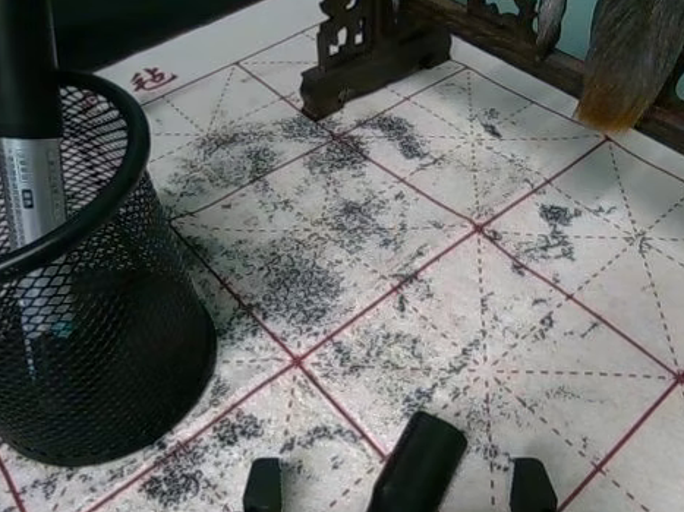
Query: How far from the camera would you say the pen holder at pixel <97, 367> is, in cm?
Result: 17 cm
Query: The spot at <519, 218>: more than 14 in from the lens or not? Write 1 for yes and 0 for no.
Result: 0
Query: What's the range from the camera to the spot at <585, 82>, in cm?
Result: 20 cm
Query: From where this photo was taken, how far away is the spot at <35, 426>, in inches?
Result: 7 in
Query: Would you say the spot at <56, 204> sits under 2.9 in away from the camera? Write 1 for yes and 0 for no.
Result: 0
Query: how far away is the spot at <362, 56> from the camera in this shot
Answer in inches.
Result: 13 in
